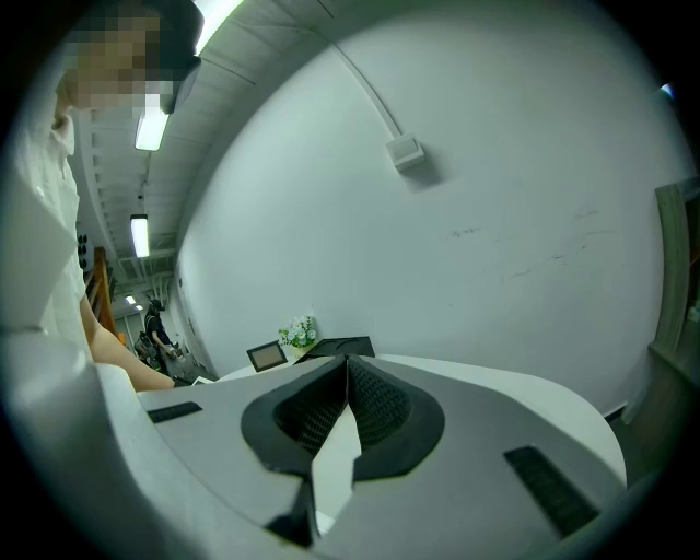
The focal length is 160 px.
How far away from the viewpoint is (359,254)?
1.684 feet

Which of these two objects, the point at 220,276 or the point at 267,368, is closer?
the point at 267,368

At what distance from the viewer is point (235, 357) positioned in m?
1.240

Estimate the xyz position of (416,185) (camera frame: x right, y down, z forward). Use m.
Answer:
(0.175, -0.251, 0.397)

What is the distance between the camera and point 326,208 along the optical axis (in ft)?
1.761

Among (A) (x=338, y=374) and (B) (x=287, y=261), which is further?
(B) (x=287, y=261)

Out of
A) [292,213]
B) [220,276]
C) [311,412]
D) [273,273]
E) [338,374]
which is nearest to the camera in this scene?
[311,412]

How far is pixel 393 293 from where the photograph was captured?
0.486m

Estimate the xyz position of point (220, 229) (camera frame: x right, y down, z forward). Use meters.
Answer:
(-0.903, -0.339, 0.944)

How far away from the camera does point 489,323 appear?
36.7cm

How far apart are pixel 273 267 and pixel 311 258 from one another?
236 millimetres

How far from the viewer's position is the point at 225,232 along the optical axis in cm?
90.9

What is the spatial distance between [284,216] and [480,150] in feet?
2.282

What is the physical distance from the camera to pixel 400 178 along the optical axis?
0.411m

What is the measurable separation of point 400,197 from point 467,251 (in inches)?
9.00

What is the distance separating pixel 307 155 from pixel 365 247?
1.390 ft

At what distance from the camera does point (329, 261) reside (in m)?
0.571

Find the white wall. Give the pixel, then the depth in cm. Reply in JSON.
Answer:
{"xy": [492, 219], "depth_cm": 32.6}
